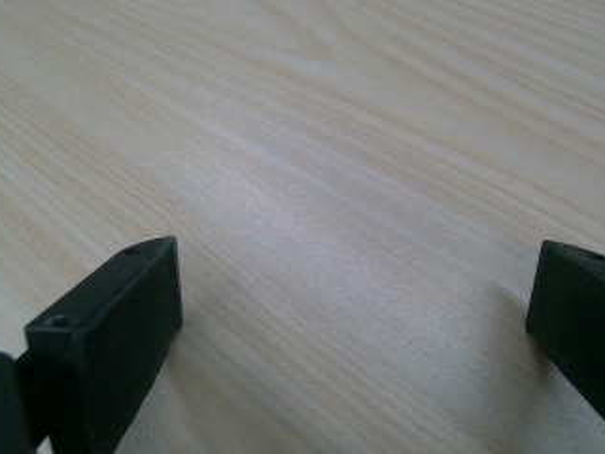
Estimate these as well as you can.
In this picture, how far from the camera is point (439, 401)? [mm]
91 mm.
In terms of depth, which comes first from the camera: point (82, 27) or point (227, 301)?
Point (227, 301).
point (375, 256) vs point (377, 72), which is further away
Point (377, 72).
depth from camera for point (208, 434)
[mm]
90 mm.
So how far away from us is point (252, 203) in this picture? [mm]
119 mm.
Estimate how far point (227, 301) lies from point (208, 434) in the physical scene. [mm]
30 mm.
